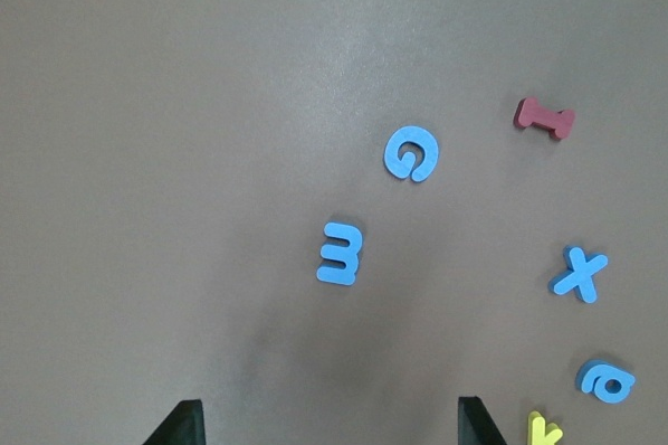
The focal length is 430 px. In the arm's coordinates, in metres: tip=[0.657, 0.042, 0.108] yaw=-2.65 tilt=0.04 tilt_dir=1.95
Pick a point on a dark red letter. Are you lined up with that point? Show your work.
Dark red letter: at (544, 120)
Where the gripper would land: (341, 314)
Offset right in the image ≈ 0.120 m
Offset up in the image ≈ 0.117 m
Image right, in the arm's axes = (cos(yaw), sin(yaw)) = (cos(-2.65), sin(-2.65)) = (-0.882, -0.472)
Image up, in the arm's axes = (-sin(yaw), cos(yaw)) = (0.472, -0.882)
Move = offset right × image right + offset up × image up = 0.120 × (-0.882, -0.472) + 0.117 × (0.472, -0.882) = (-0.051, -0.160) m
Target = tip + move = (0.657, 0.042) + (-0.051, -0.160) = (0.606, -0.118) m
Length of the move = √((-0.051)² + (-0.160)²) = 0.168 m
Lined up (within 0.02 m)? 0.168 ≥ 0.02, so no
